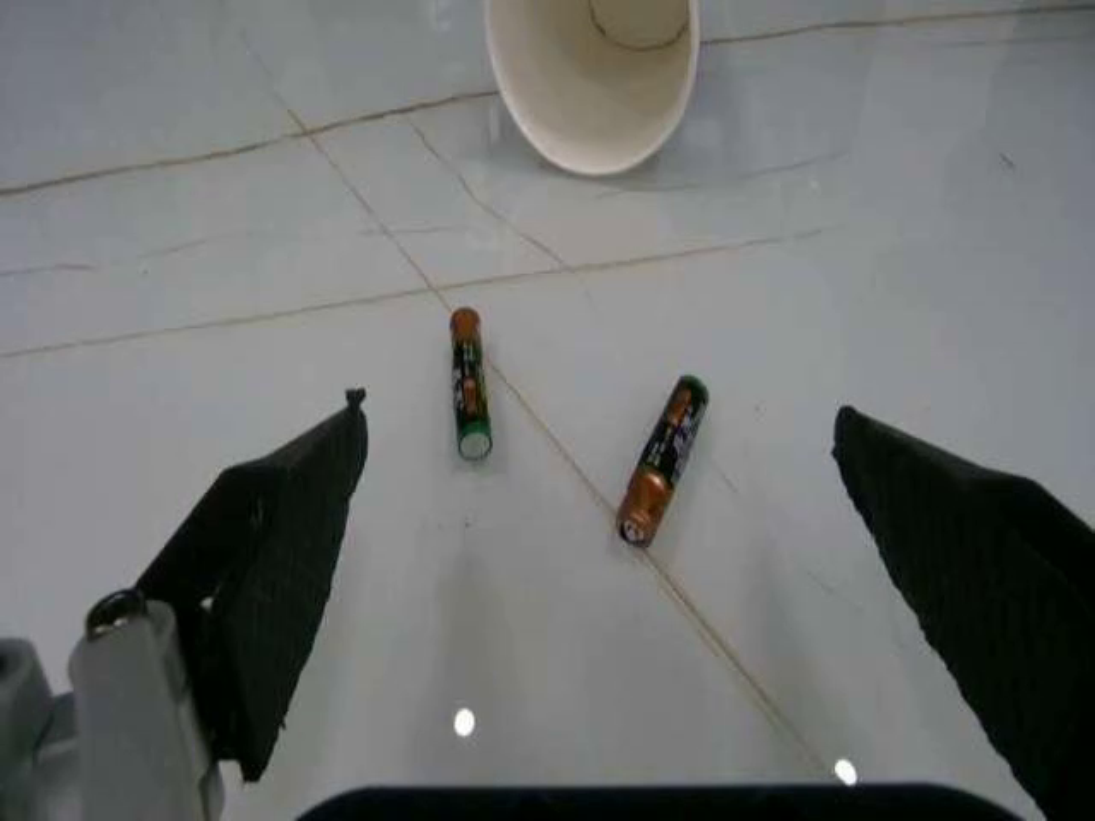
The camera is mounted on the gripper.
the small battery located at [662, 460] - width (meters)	0.011
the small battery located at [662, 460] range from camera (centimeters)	14.5
